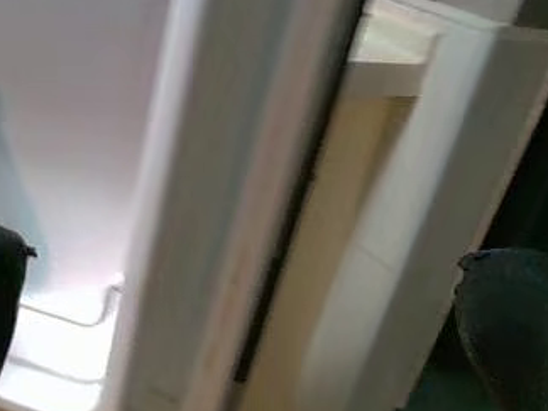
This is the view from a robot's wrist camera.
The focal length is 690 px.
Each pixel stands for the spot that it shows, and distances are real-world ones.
Distance between point x=202, y=75 and point x=440, y=137 please
Answer in a sentence.
From point x=202, y=75 to point x=440, y=137 it is 52.3 cm.
How far back from the lens is point x=447, y=102? Answer in a sentence.
The distance from the camera to point x=447, y=102 comes out to 70.1 cm.
Taking 50 cm as the threshold, is point x=493, y=76 beyond it from the camera? (Y/N)
Y
